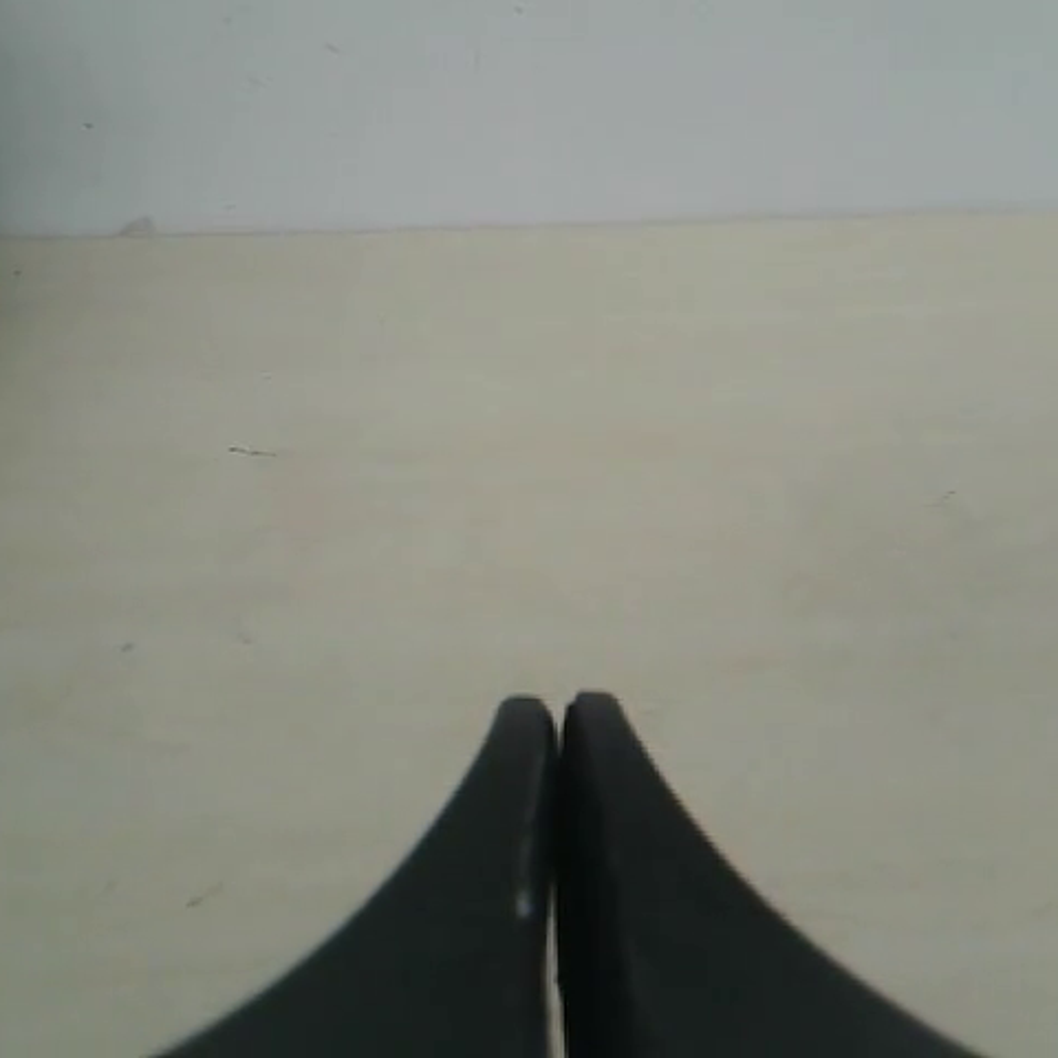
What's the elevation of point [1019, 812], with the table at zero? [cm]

It's 0.0 cm up.

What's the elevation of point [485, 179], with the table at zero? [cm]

It's 3.2 cm up.

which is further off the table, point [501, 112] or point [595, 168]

It's point [501, 112].

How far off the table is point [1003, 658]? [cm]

Its height is 0.0 cm.

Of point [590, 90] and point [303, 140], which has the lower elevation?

Point [303, 140] is lower.

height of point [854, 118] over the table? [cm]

Its height is 6.4 cm.

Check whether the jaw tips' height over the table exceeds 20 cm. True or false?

false

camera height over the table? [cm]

It's 26.4 cm up.

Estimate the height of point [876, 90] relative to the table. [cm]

It's 7.9 cm up.

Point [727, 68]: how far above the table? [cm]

It's 9.3 cm up.

